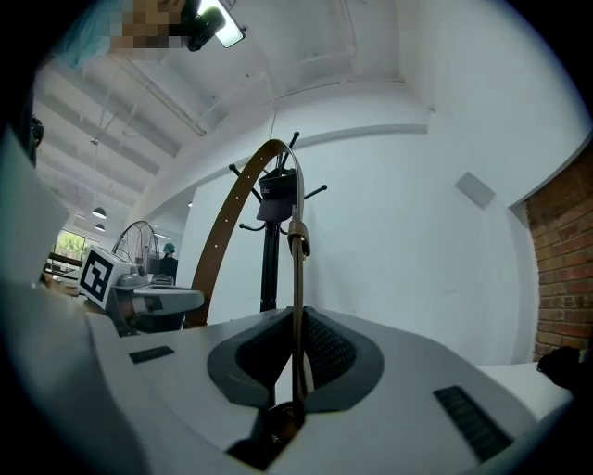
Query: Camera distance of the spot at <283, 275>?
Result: approximately 0.757 m
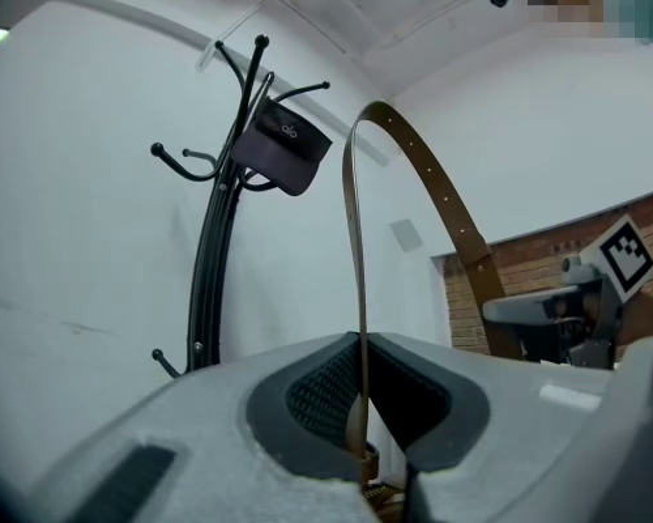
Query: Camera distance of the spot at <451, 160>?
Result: approximately 1.133 m
